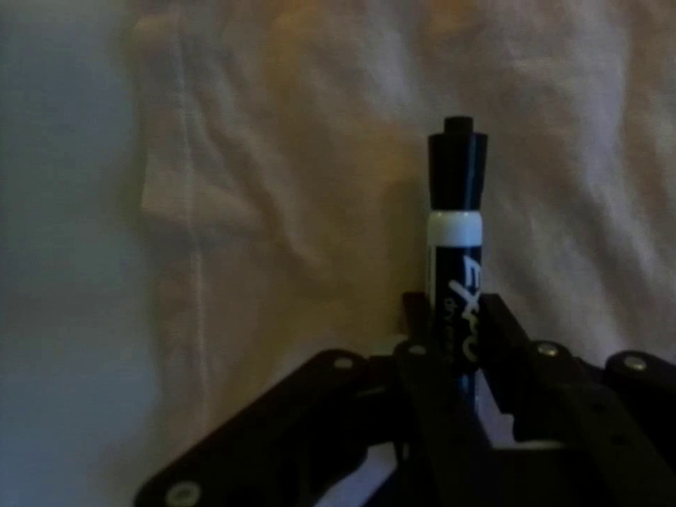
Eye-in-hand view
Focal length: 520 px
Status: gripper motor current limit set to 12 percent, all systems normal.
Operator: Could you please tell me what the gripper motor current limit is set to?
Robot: The gripper motor current limit is set to 12 percent.
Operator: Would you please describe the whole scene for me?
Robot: A black gripper with visible metal fasteners reaches in from the bottom of the view, with a black and white Expo marker upright between its fingers. Behind it is a wrinkled, tan-looking cloth with a stitched edge, next to a plain bluish-grey surface on the left. The lighting is rather dim.
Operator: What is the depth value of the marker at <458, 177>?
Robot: I'd say 0.150 m.
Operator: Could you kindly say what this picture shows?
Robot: The picture shows a black gripper with an Expo marker between its fingers, in front of a wrinkled cloth in dim light.
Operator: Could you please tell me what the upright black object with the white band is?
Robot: It is an Expo dry erase marker.
